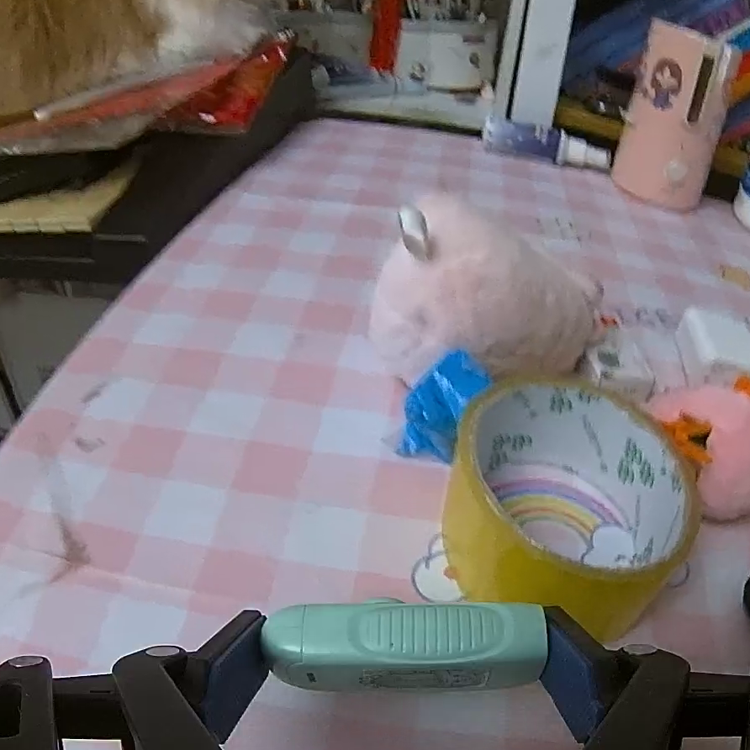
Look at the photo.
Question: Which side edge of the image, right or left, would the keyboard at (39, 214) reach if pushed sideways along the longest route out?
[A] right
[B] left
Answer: A

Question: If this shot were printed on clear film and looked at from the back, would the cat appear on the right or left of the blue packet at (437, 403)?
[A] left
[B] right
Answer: B

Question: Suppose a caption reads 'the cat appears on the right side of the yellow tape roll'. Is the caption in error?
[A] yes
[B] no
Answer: A

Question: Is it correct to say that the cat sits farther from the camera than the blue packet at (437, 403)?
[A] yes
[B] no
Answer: A

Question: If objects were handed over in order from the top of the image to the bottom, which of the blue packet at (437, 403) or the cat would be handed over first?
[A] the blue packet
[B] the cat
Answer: B

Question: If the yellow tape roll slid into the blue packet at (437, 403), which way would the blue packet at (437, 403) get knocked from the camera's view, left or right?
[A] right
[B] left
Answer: B

